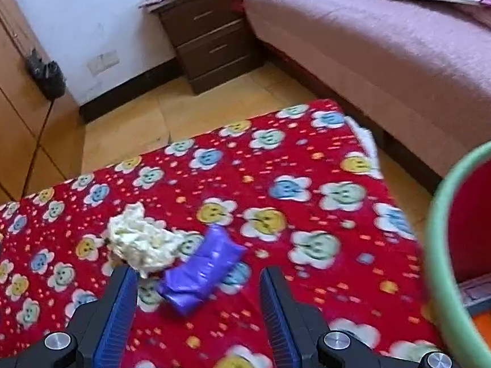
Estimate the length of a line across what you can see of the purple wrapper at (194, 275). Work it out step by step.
Actual size: about 7.0 cm
Opposite edges: (169, 303), (229, 238)
Size in the image = sqrt((229 - 169)^2 + (303 - 238)^2) = 88 px
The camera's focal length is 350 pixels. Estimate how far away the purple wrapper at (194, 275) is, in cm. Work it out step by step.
Distance from the camera = focal length * actual size / size in the image = 350 * 7.0 / 88 = 27.8 cm
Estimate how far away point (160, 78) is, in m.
2.022
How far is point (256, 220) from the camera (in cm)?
30.6
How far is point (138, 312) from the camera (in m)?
0.283
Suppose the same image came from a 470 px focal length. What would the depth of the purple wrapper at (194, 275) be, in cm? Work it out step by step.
Distance from the camera = focal length * actual size / size in the image = 470 * 7.0 / 88 = 37.4 cm
